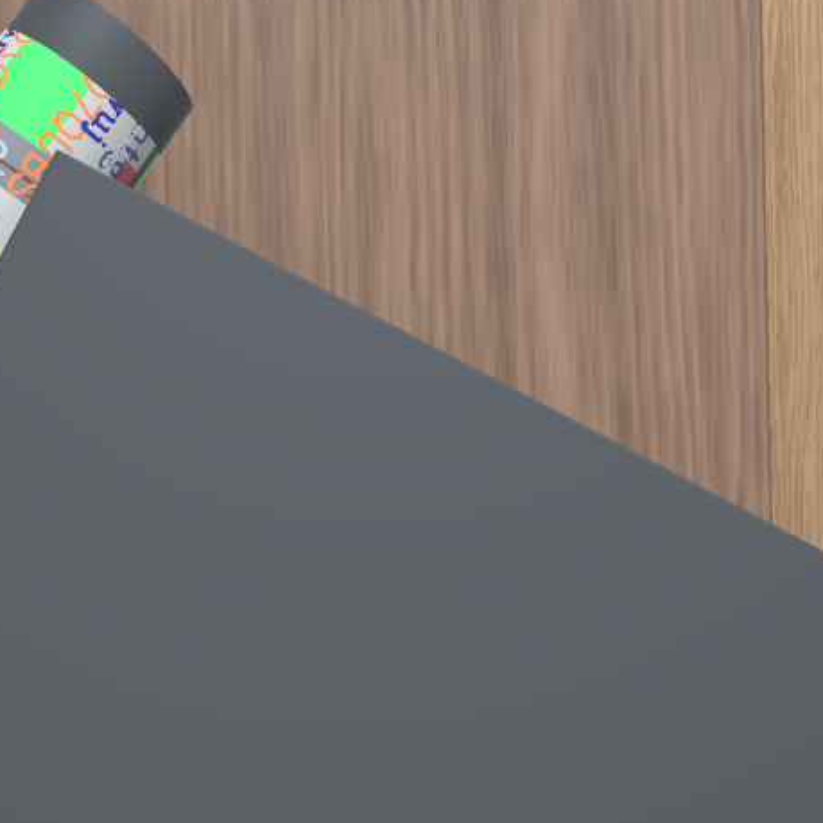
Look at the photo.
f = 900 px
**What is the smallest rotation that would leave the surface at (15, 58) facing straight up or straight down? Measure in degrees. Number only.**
25

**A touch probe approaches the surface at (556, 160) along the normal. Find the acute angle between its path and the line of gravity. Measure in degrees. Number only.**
0

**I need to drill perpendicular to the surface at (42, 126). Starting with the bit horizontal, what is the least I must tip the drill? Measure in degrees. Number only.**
77

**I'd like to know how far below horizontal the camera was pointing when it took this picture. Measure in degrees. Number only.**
81

